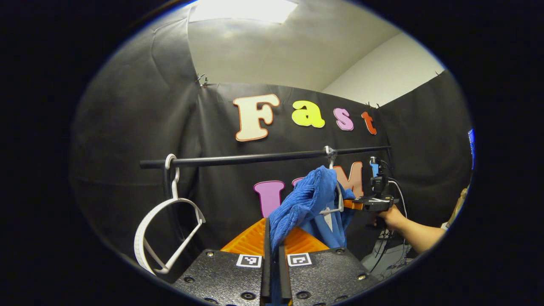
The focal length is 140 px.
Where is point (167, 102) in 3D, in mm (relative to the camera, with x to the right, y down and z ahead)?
(-357, -201, 324)

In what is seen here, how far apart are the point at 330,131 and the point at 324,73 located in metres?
1.585

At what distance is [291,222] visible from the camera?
0.104 metres

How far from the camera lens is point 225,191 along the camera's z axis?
55.5cm

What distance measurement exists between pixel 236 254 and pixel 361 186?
89.5cm

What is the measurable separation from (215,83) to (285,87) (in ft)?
1.553

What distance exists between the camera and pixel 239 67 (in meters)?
1.325

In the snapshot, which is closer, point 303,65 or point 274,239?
point 274,239

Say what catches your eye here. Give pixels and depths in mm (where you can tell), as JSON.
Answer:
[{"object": "rail", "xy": [263, 158], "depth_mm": 232}, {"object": "empty hanger", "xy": [168, 229]}, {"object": "blue garment", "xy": [308, 199]}]

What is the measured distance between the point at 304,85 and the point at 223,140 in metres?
1.899

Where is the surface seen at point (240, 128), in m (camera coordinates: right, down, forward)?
(-0.158, -0.144, 0.649)

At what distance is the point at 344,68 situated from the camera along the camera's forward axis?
1.498m

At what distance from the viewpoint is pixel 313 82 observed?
1.842m

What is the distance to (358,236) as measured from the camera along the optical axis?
0.621 meters

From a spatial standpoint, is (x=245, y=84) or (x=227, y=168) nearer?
(x=227, y=168)

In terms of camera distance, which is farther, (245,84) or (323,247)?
(245,84)

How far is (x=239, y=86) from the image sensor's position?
0.739m

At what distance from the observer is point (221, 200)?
1.758 feet
